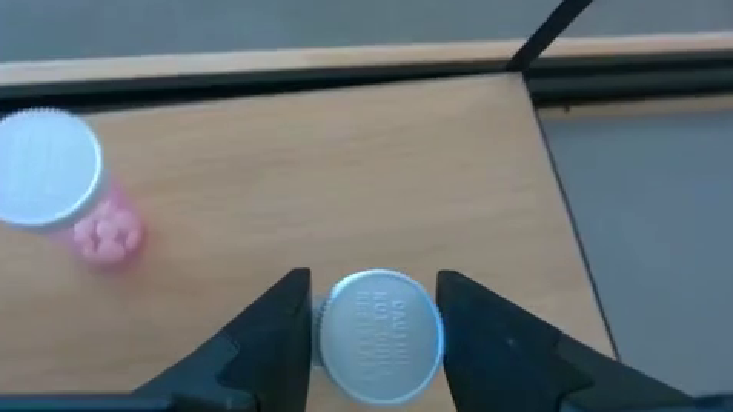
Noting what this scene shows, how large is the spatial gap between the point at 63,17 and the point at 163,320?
2.181 feet

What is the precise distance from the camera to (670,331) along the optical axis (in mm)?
244

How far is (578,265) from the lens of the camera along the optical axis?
18.9 centimetres

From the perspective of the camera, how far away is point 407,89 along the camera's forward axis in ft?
0.64

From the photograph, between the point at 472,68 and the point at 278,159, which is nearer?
the point at 278,159

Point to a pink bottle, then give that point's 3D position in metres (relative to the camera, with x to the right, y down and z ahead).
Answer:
(51, 185), at (-0.065, -0.004, 0.098)

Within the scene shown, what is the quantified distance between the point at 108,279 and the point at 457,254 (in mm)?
117

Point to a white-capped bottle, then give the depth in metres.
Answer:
[380, 338], 0.096 metres

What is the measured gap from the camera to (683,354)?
0.792ft

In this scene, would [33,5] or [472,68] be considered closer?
[472,68]

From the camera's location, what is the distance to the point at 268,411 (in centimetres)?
6.4

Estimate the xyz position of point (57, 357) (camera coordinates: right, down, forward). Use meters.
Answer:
(-0.092, 0.045, 0.142)

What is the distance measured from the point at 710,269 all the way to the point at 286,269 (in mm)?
219

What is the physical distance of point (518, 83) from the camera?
0.21m

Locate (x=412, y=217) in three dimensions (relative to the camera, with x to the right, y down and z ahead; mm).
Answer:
(16, 4, 180)

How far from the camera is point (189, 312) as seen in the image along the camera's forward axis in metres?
0.15

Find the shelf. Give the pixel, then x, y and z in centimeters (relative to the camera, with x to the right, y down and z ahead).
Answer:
(297, 140), at (-2.5, -2.4, 17.9)

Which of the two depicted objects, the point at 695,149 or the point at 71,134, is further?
the point at 695,149

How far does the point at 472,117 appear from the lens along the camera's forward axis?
19.8cm

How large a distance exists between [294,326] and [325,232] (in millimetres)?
94
